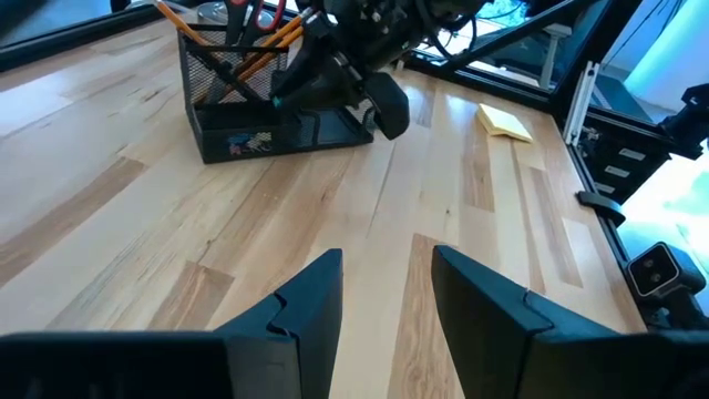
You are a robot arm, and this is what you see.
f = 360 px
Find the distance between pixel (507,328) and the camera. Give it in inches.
2.5

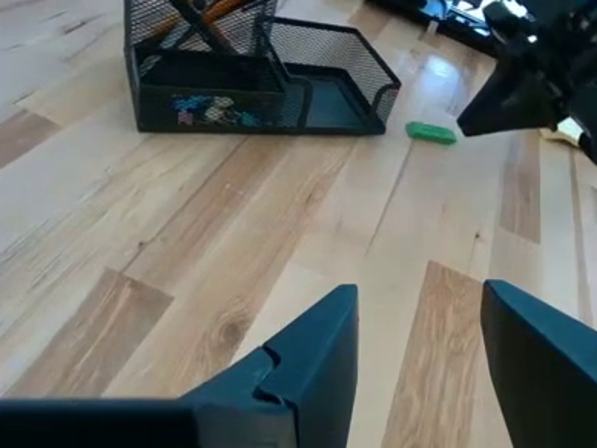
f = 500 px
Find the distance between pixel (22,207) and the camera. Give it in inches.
12.1

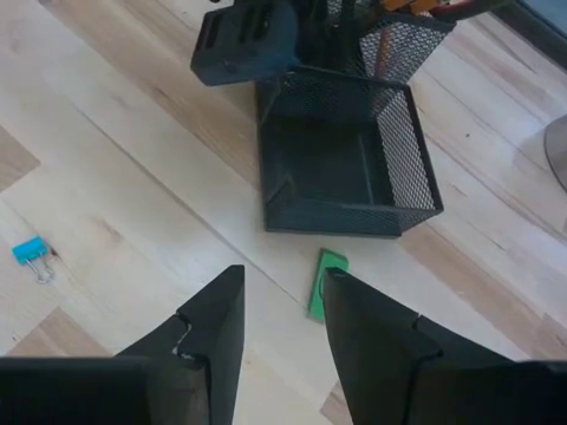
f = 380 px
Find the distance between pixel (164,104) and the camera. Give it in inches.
10.8

